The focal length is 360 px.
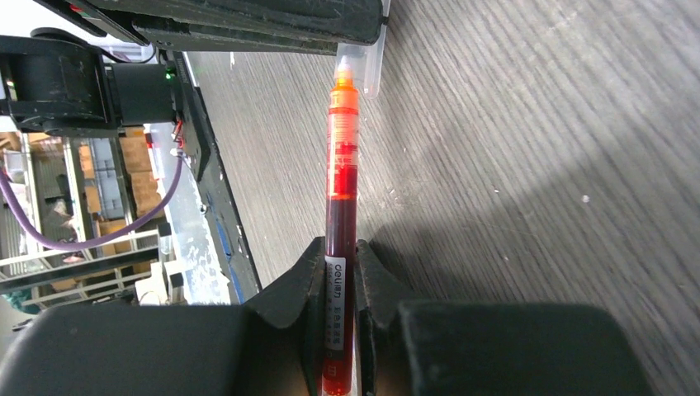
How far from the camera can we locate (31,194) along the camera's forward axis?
10.620ft

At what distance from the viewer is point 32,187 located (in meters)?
3.251

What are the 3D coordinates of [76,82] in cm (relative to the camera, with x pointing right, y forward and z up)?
(-24.0, 31.5, 10.7)

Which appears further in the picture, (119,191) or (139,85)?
(119,191)

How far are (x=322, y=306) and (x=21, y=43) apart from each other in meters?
0.359

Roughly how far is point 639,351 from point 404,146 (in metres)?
0.079

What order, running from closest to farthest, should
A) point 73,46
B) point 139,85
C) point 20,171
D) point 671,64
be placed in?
point 671,64 < point 73,46 < point 139,85 < point 20,171

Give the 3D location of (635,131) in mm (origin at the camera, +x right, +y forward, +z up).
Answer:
(53, 65, 13)

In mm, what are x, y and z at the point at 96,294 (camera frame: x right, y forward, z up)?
(-2790, 3963, -1028)

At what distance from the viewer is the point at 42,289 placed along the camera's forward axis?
3715 mm

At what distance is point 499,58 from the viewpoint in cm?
8.5

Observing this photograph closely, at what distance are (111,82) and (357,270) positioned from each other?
1.189ft

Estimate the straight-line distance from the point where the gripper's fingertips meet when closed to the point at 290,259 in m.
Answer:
0.082

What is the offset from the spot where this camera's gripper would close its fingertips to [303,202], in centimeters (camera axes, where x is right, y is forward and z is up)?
(-2.0, 4.4, 1.8)

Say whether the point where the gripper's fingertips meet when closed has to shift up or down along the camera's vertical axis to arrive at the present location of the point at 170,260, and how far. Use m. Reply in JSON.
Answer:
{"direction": "down", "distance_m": 0.124}

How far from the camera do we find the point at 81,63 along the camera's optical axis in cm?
32.1

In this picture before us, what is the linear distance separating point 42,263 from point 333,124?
4.214 metres

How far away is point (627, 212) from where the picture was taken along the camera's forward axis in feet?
0.225

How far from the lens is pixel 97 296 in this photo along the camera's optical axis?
3.957 metres

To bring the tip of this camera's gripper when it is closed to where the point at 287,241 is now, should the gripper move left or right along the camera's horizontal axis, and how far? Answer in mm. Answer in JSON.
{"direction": "left", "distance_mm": 33}

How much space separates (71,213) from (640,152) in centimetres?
429.2

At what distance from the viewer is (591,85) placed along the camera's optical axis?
7.0 cm

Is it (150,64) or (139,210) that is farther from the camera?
(139,210)

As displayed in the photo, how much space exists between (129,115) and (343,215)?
1.135 ft

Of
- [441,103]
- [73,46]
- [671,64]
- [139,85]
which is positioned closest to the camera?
[671,64]

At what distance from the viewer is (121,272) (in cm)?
407.5

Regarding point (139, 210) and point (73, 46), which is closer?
point (73, 46)
